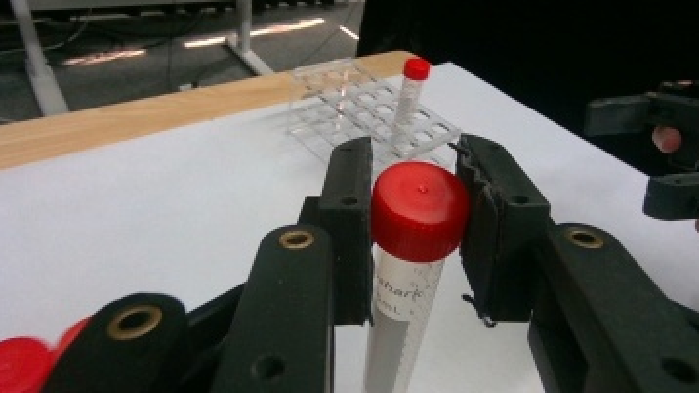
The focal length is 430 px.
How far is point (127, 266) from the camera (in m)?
0.291
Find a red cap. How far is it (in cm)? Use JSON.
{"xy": [418, 192], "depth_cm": 8.8}
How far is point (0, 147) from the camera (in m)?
0.381
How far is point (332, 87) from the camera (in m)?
0.405
